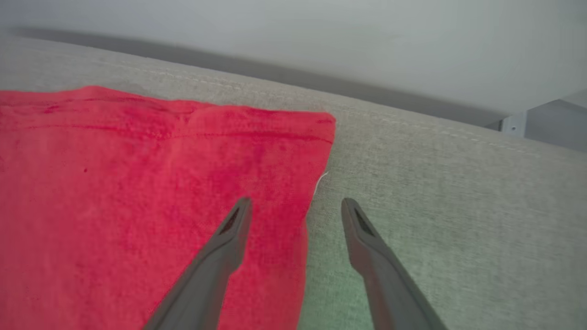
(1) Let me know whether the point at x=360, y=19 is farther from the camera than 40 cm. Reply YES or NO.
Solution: NO
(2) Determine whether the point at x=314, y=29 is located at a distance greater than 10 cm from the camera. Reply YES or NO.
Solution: YES
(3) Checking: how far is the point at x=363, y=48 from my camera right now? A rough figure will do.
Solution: 25 cm
